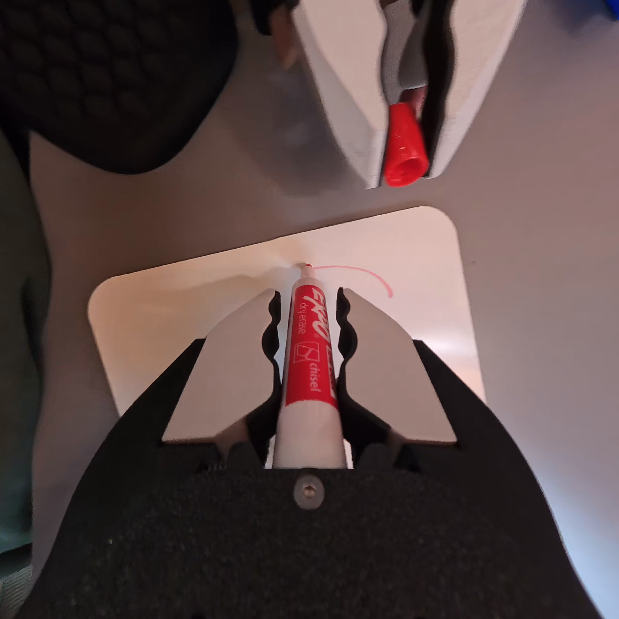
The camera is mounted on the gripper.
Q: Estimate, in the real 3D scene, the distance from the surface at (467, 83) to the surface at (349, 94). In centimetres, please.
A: 3.9 centimetres.
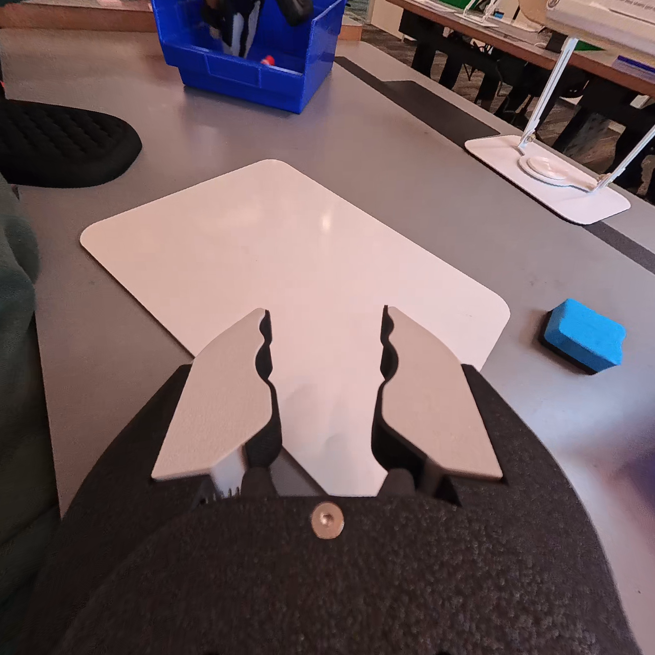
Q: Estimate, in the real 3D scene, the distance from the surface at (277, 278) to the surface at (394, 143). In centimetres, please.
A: 33.4 centimetres.
